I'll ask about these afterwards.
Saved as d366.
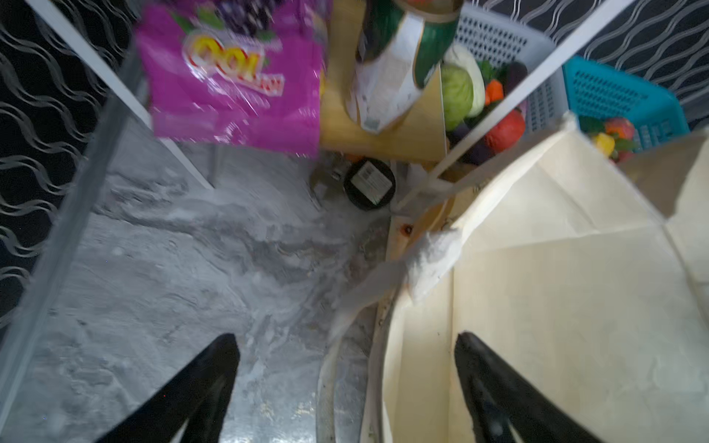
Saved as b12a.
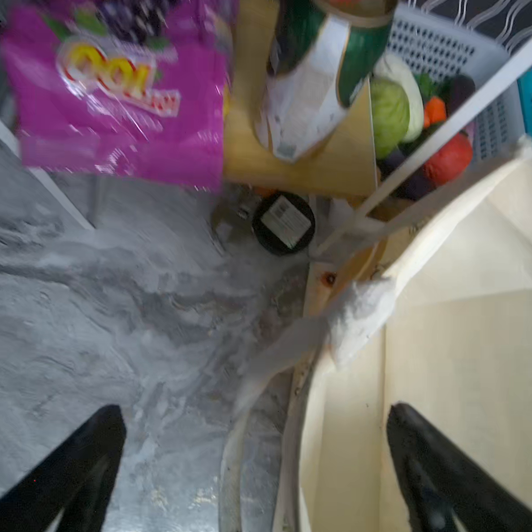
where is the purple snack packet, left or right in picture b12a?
left
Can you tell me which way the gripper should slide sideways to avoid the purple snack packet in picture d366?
right
